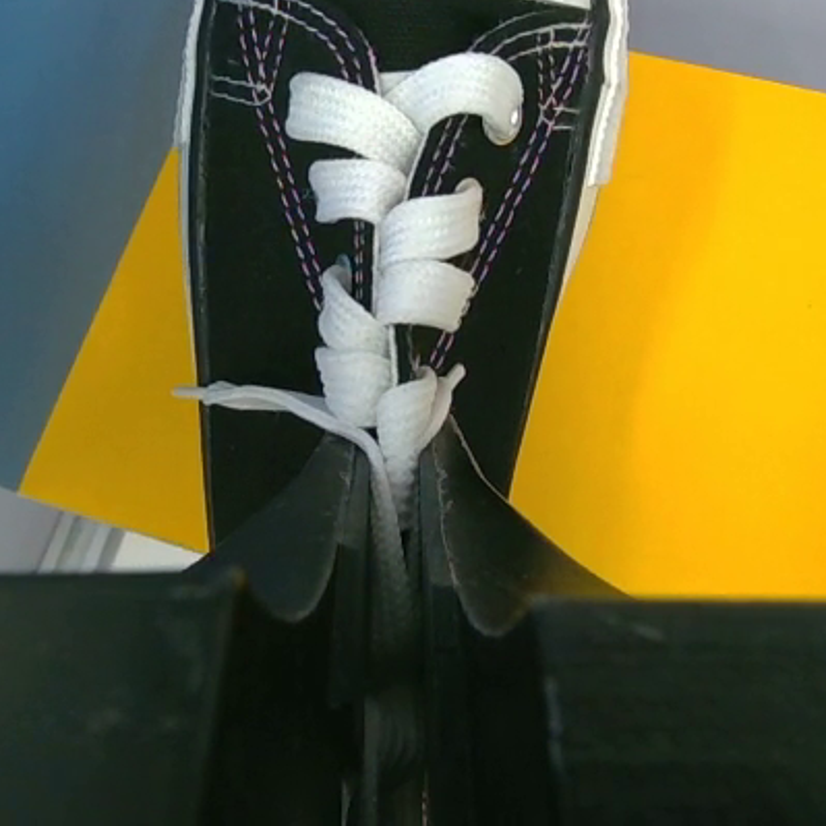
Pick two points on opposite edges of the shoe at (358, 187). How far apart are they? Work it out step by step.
Physical span ≈ 7.5 cm
Endpoints: (183, 187), (599, 187)
Span in pixels = 599 - 183 = 416 px
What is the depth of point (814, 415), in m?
0.229
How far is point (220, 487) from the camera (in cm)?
15.0
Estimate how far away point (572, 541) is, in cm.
22.0
